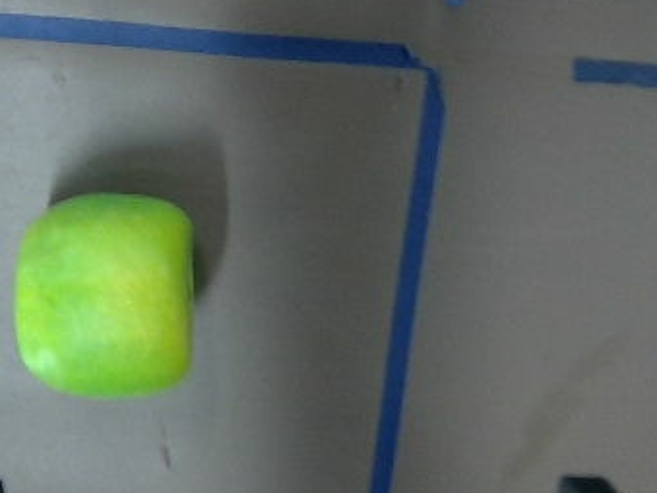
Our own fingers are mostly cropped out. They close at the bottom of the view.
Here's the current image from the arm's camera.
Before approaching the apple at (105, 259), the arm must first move fifty-three millimetres left and six millimetres up.
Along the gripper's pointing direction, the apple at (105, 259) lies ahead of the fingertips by one hundred sixty-eight millimetres.
